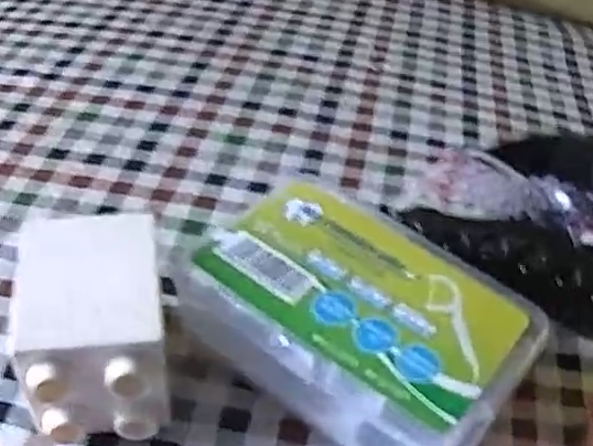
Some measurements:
If the picture stays fixed, which way must the frame move to put the white toy brick at (x=89, y=326) in the centre, left or right?
Answer:
Left
Swinging the camera to the right, is the white toy brick at (x=89, y=326) lost from view earlier or later than the middle of the current shot?
Answer:
Earlier
